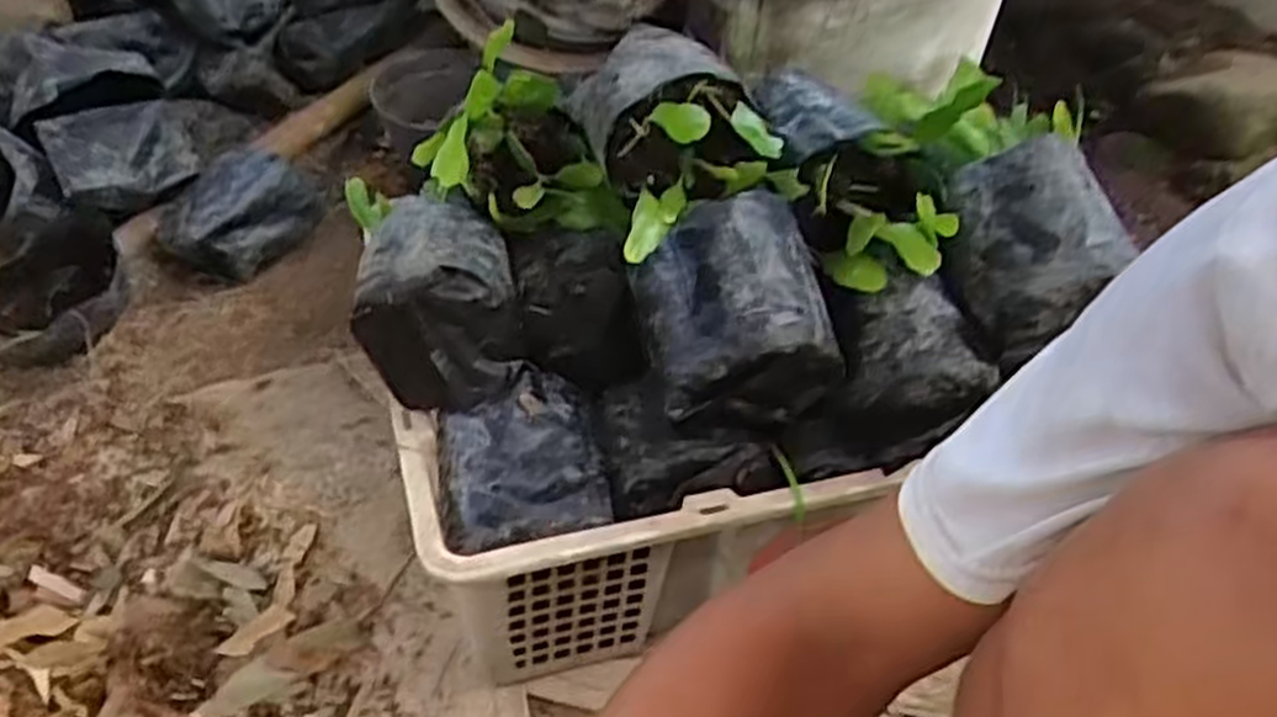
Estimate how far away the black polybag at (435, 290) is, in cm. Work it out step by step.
Edges: (424, 195), (424, 409)
Real span ≈ 12.8 cm
Apparent span = 409 - 195 = 214 px
Focal length ≈ 970 px
Depth = focal length * real span / apparent span = 970 * 12.8 / 214 = 58.0 cm
